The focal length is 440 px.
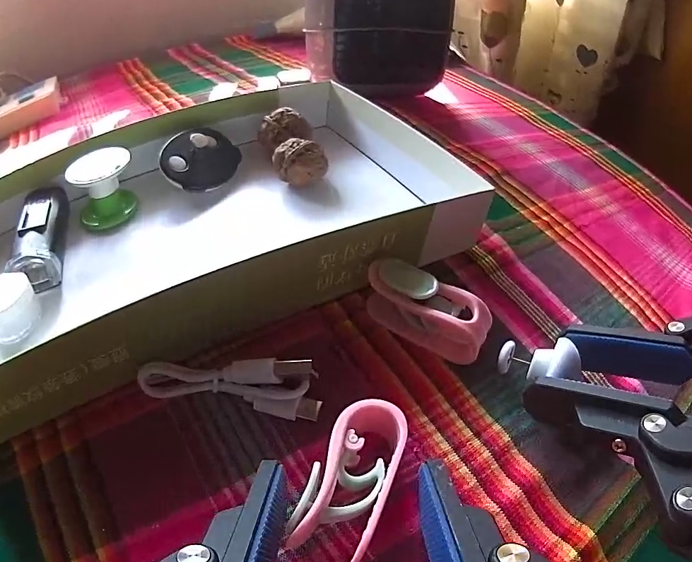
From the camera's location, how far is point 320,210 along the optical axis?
21.6 centimetres

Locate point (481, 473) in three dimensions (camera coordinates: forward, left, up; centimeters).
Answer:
(12.7, -4.5, -6.1)

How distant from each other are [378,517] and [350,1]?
315mm

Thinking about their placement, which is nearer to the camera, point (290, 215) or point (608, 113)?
point (290, 215)

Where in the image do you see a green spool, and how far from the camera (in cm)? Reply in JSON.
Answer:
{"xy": [104, 192], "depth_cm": 19.1}

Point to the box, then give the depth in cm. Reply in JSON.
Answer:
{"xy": [203, 298], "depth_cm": 13.3}

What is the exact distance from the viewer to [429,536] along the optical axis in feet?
0.289

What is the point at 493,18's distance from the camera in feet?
1.466

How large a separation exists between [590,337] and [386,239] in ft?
0.277

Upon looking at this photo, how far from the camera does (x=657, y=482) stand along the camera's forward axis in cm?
8.2

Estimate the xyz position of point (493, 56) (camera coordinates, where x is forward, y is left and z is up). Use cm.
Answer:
(47.7, -18.0, 29.0)

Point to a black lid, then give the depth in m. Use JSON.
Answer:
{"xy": [200, 160], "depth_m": 0.216}

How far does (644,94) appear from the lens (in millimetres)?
761

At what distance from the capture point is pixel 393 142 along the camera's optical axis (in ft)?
0.767

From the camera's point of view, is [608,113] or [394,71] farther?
[608,113]

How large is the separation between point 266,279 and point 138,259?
0.261ft

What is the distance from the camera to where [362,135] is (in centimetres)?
25.6

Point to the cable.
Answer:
(232, 387)

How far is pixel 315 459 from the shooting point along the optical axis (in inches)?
5.00

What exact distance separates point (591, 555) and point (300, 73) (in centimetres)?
39.2

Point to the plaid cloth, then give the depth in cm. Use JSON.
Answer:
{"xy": [564, 199], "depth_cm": 25.8}

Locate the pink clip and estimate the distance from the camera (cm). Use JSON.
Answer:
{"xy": [352, 482], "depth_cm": 11.2}

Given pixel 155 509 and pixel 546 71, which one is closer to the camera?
pixel 155 509
